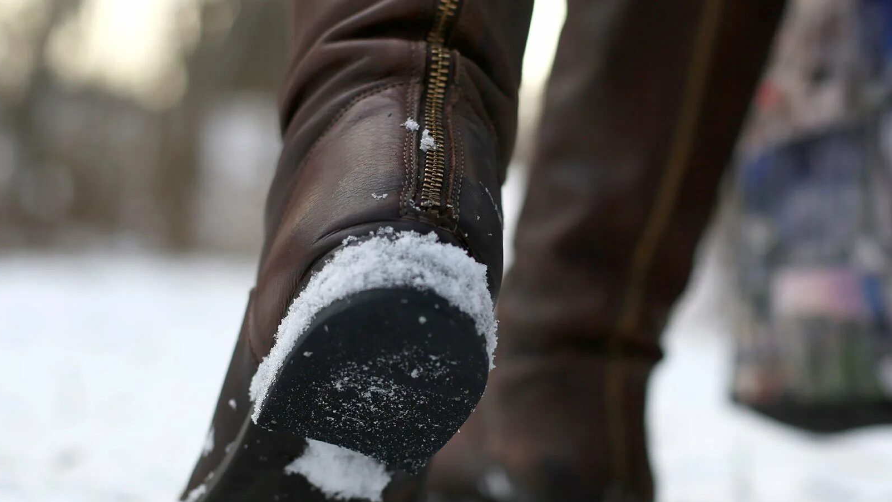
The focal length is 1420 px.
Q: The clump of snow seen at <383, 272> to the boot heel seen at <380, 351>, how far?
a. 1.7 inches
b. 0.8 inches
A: b
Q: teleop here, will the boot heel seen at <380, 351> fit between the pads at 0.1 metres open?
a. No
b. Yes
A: b
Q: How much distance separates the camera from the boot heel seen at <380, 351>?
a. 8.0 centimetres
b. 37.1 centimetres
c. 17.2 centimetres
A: b
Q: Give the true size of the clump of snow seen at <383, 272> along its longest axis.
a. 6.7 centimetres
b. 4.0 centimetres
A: a
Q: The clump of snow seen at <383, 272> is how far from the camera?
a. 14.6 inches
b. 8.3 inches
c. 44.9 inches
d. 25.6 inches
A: a
